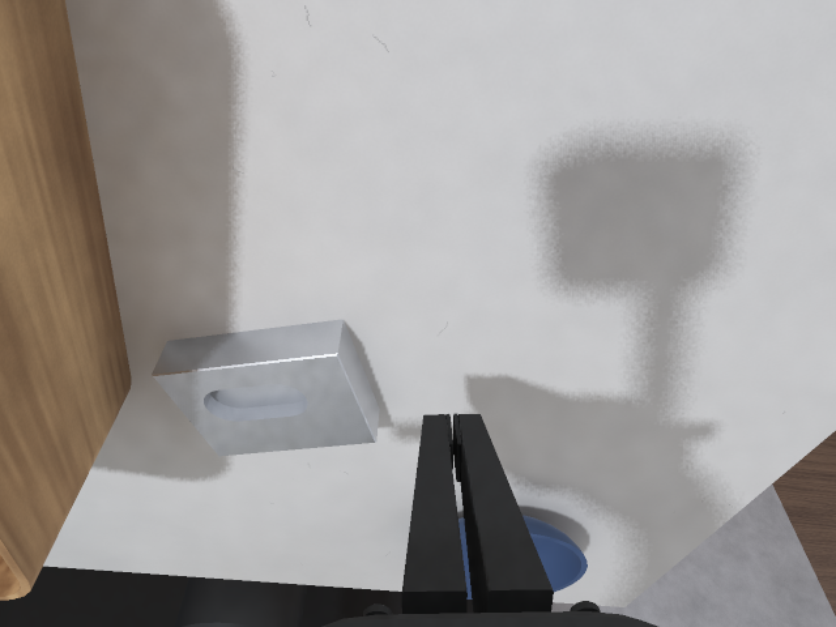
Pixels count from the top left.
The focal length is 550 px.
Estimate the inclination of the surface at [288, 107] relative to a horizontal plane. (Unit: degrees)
0
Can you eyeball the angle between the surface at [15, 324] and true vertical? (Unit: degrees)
0
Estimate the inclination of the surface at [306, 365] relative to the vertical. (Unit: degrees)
88
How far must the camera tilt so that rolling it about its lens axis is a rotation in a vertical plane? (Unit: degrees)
46
